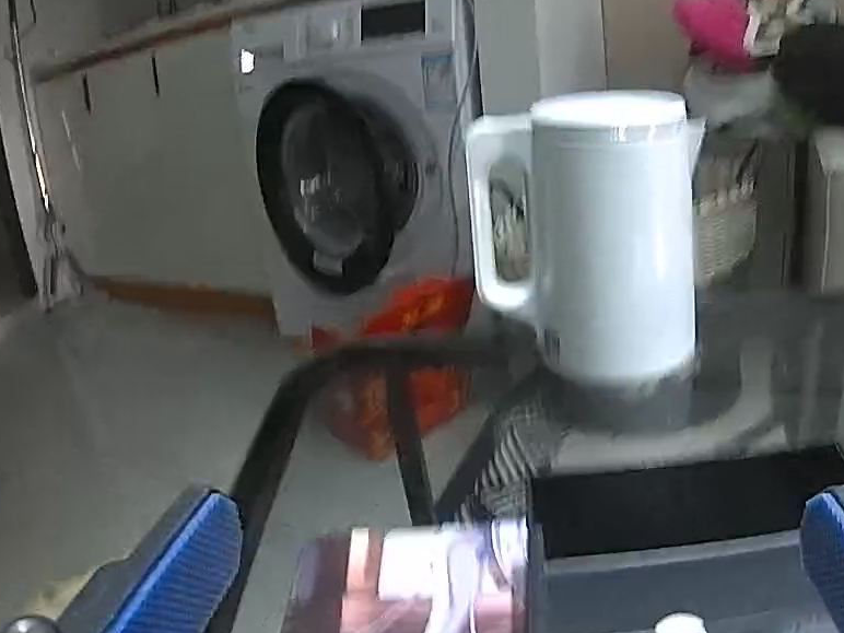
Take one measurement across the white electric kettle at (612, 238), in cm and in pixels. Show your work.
True size ≈ 18.6 cm
Edge pixels: (472, 238), (693, 238)
Apparent size = 693 - 472 = 221 px
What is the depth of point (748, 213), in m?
1.136
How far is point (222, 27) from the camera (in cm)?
149.2
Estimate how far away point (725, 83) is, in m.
1.294
